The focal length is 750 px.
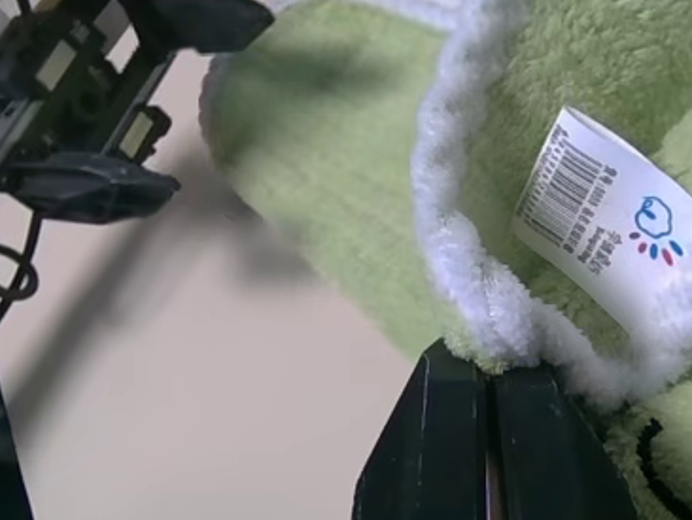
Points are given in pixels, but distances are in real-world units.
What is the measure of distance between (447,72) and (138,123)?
0.23m

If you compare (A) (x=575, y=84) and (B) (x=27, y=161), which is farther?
(B) (x=27, y=161)

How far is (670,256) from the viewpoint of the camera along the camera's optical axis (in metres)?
0.12

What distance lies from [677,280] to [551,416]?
1.67 inches

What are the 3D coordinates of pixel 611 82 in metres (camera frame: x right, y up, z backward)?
(0.049, 0.033, -0.135)

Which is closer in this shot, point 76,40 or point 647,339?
point 647,339

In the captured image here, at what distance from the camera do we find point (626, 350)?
0.13 m

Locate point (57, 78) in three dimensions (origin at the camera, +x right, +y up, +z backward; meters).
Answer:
(-0.109, 0.069, -0.296)

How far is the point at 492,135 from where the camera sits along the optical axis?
13.6 cm

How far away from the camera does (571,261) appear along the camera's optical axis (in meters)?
0.14

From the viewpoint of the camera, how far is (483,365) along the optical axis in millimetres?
109

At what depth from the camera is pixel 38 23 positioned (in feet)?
0.97

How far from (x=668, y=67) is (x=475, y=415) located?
0.259 feet

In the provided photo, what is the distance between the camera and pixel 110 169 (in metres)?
0.27

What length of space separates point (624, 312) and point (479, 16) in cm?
5.8

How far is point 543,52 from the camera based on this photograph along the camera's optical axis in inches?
5.28

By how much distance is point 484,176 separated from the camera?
137mm

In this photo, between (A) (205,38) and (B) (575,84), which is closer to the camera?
(B) (575,84)

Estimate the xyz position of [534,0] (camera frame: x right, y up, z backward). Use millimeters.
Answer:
(33, 46, -131)
